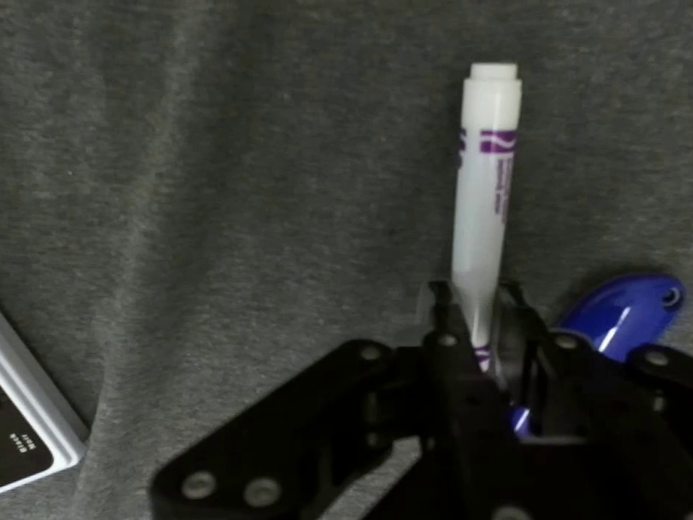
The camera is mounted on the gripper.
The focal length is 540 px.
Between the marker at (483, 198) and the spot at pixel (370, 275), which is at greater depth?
The spot at pixel (370, 275), it's more distant.
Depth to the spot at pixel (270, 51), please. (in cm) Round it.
Around 16 cm.
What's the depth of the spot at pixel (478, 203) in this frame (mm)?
Around 151 mm.
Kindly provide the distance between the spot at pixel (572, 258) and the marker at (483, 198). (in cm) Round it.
My estimate is 5 cm.
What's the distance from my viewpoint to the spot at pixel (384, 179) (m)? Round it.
Looks like 0.17 m.
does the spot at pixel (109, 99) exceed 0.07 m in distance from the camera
Yep
